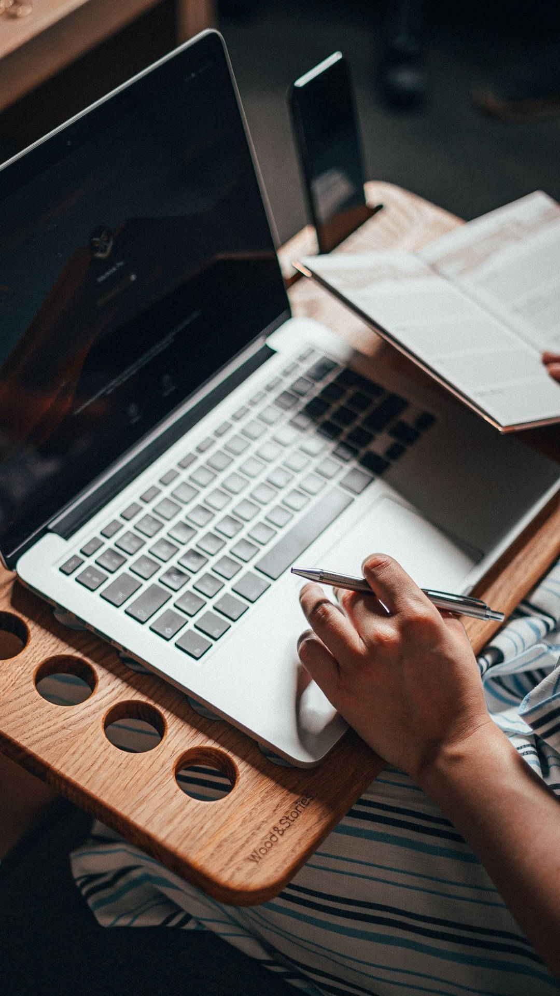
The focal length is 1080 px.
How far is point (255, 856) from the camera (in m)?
0.596
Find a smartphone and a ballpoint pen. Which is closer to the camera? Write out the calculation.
Smartphone: pixel (330, 149), depth ≈ 85.7 cm
Ballpoint pen: pixel (433, 597), depth ≈ 65.9 cm
Comparison: 65.9 < 85.7
Answer: ballpoint pen
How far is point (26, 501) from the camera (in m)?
0.678
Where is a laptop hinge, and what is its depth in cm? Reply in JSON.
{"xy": [152, 451], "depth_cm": 74.4}
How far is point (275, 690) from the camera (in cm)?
64.0
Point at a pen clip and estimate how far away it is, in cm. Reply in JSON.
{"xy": [458, 597], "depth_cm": 66.4}
